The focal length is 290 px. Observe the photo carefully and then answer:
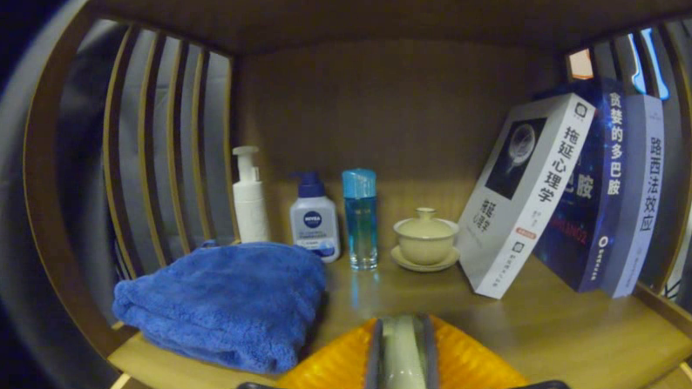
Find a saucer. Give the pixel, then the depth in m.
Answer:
(420,268), 0.304 m

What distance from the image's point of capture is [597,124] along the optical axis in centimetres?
18.8

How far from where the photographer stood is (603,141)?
18.1cm

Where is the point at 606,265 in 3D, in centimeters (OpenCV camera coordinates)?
(26.7, 8.4, 19.7)

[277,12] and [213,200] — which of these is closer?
[277,12]

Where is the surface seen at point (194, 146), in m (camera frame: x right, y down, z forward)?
(-0.202, -0.073, 0.335)

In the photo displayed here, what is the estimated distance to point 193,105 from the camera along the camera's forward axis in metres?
0.321

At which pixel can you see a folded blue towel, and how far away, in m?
(225, 305), 0.174 m

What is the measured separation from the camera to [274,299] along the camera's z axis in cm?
19.1

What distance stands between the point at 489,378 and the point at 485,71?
0.430 meters

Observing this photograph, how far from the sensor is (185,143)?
0.321 meters

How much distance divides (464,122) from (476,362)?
0.371 metres

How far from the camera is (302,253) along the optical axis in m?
0.275

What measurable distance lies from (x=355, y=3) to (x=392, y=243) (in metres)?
0.374

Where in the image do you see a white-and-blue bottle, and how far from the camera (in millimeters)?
(315, 222), 356 millimeters

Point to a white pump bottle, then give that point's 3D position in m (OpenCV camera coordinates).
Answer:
(249, 200), at (-0.131, 0.008, 0.370)

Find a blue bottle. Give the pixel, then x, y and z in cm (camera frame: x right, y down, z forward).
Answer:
(361, 217), at (1.7, 3.1, 32.8)

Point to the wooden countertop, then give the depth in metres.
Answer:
[582,338], 0.143 metres

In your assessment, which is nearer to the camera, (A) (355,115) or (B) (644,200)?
(B) (644,200)

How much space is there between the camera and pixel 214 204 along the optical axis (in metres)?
0.387

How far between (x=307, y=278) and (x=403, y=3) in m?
0.345

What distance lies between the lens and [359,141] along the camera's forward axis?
1.325 feet

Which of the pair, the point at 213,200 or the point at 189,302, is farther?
the point at 213,200
